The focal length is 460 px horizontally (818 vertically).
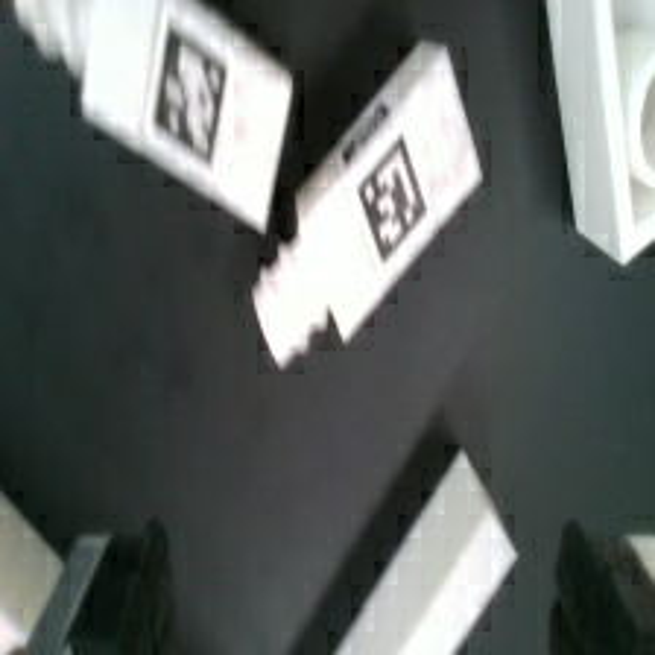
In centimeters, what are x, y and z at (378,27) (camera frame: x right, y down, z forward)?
(1.9, -6.6, 18.5)

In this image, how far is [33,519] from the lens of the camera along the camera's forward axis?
20.9 cm

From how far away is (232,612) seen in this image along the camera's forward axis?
232mm

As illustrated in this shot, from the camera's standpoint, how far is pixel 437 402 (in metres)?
0.223

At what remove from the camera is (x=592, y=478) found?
242 millimetres

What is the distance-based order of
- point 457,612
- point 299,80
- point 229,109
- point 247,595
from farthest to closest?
point 247,595 > point 457,612 > point 299,80 > point 229,109

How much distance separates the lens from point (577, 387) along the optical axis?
0.230 m

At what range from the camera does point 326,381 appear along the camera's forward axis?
214 mm

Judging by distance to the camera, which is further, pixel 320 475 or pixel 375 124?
pixel 320 475

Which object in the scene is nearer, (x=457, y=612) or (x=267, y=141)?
(x=267, y=141)

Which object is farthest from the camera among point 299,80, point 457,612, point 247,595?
point 247,595

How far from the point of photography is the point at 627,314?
8.87 inches

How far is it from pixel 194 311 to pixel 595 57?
16.6 cm

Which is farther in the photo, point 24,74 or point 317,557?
point 317,557

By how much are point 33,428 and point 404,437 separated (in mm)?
167

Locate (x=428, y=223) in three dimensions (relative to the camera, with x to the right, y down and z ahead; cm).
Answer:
(3.6, -2.1, 17.2)

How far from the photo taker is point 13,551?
0.191m

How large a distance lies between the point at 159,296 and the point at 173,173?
0.101ft

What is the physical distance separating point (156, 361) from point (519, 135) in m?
0.167

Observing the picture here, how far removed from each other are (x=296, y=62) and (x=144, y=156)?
0.211 ft

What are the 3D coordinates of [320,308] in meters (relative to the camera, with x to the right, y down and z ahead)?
(-0.005, -0.003, 0.182)

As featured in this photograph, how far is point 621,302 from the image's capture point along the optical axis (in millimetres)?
224

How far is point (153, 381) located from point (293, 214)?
0.245 ft
